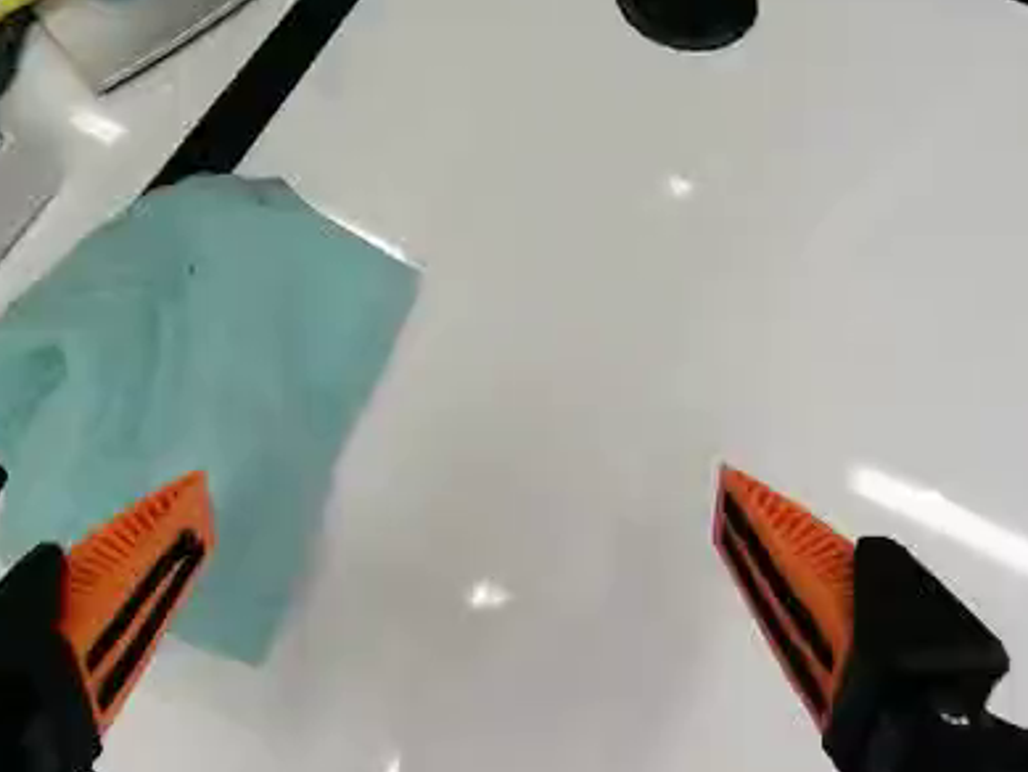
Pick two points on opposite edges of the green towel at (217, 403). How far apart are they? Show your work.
Physical size ≈ 14.4 cm
Endpoints: (9, 311), (337, 457)
Size in pixels = √((337 - 9)² + (457 - 311)²) = 359 px
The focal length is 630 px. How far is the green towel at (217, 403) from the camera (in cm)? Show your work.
Distance from the camera = focal length · physical size / size in pixels = 630 · 14.4 / 359 = 25.3 cm
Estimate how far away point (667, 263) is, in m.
0.316
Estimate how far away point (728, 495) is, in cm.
16.9
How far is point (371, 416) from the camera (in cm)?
27.7
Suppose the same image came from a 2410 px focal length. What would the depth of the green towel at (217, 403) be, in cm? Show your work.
Distance from the camera = focal length · physical size / size in pixels = 2410 · 14.4 / 359 = 96.7 cm
